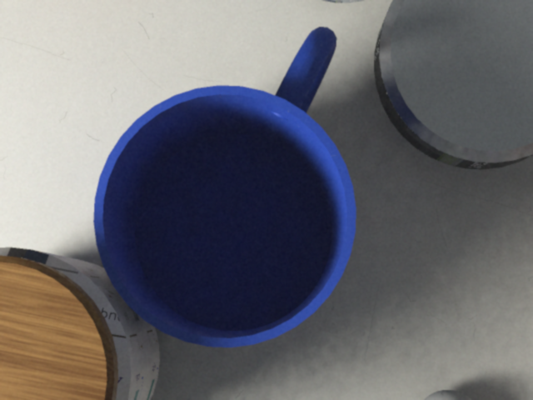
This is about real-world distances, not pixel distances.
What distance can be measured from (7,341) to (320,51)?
144mm

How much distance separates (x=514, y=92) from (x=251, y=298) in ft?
0.432

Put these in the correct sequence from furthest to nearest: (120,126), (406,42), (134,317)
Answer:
(120,126)
(406,42)
(134,317)

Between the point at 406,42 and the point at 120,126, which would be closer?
the point at 406,42

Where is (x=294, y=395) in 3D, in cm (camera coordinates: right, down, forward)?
(1.1, 7.9, 53.6)

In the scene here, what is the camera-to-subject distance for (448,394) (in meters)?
0.517

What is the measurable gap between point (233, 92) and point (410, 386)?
16.4 cm

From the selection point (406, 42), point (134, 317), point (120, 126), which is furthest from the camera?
point (120, 126)

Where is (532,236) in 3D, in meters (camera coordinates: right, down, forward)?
(0.108, 0.015, 0.541)

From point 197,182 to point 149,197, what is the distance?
0.020 metres

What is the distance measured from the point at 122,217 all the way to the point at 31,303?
0.091 meters

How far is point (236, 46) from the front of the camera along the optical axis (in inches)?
21.53

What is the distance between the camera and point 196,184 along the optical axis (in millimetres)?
539

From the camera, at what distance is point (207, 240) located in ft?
1.761

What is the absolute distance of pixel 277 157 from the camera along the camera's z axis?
0.539m

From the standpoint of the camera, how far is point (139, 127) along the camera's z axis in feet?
1.429

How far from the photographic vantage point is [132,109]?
1.788 ft

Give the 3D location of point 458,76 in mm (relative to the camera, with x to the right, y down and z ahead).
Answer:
(73, -47, 510)

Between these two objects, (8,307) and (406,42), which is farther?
(406,42)

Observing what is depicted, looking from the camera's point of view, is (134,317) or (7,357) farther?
(134,317)

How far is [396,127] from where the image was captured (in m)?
0.537

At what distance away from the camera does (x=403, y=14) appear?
1.681ft

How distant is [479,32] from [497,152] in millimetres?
47
